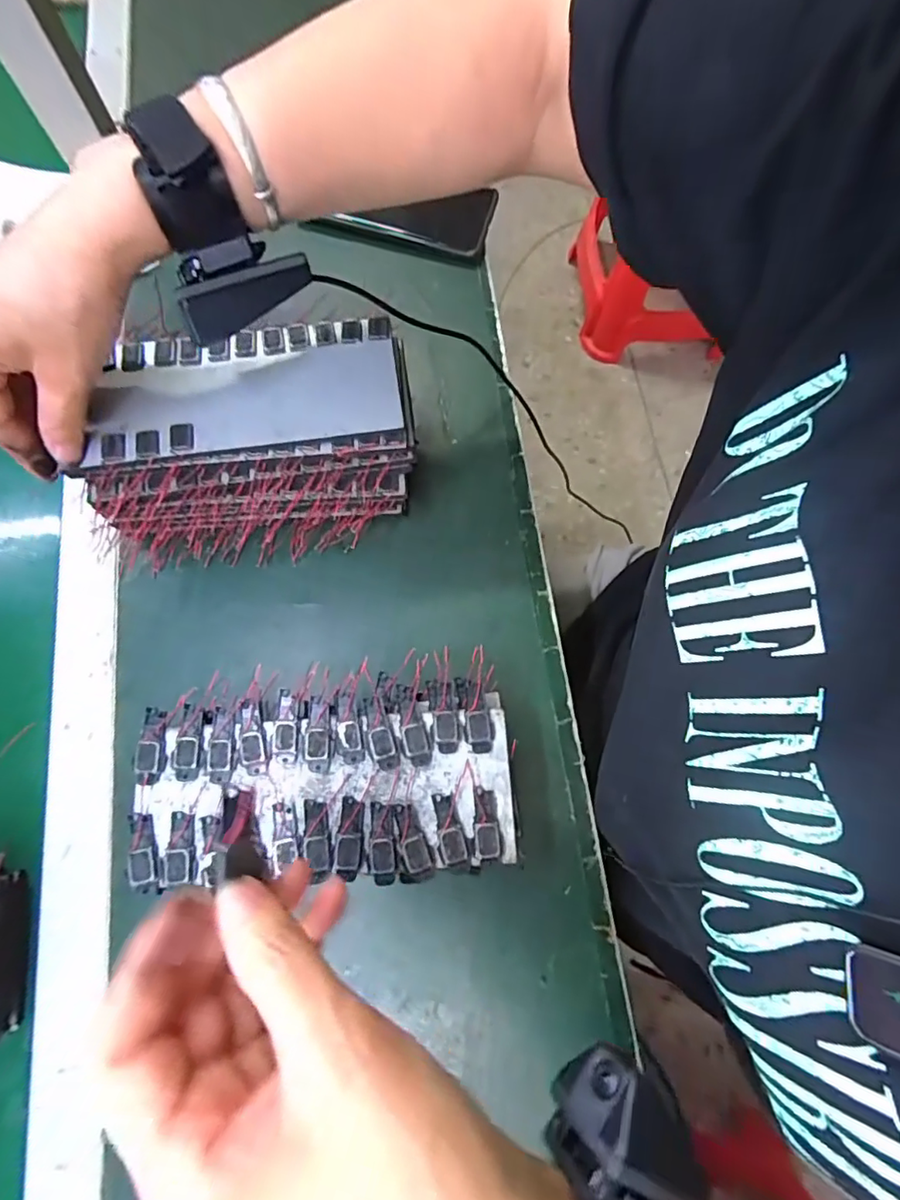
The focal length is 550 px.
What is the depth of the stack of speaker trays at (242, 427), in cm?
36.2
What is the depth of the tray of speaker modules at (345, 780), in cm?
29.9
